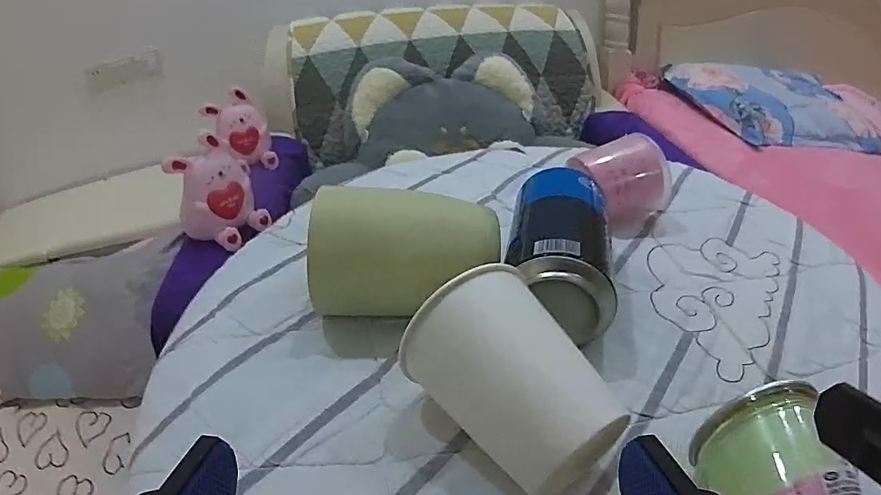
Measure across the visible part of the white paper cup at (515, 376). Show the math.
Physical span ≈ 5.8 cm
Edges: (463, 429), (562, 330)
Apparent span = √((562 - 463)² + (429 - 330)²) = 140 px
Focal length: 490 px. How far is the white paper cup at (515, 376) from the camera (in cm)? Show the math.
Depth = focal length × physical span / apparent span = 490 × 5.8 / 140 = 20.3 cm
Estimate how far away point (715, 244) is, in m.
0.337
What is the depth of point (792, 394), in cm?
15.6
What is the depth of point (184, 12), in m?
0.969
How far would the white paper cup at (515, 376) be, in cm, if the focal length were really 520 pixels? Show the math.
Depth = focal length × physical span / apparent span = 520 × 5.8 / 140 = 21.5 cm
